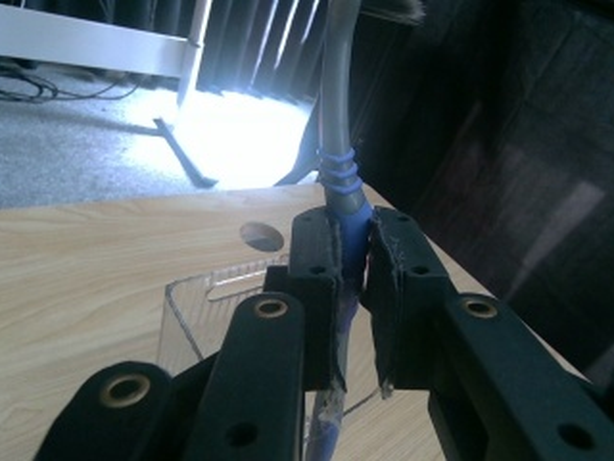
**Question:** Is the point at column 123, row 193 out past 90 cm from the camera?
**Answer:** yes

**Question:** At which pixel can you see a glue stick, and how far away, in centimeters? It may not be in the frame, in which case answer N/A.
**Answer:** N/A

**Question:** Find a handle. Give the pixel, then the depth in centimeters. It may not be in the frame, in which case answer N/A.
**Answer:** column 350, row 225, 9.9 cm

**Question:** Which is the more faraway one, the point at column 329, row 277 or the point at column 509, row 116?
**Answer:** point at column 509, row 116

